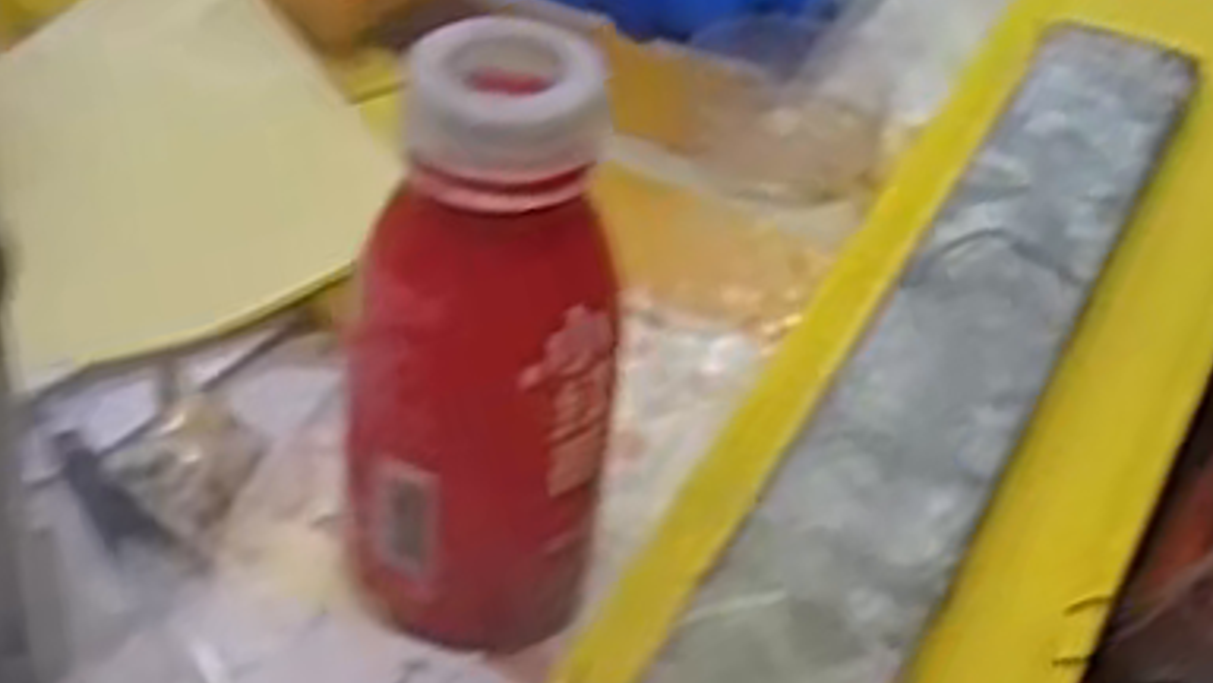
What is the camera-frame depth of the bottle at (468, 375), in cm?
40.8
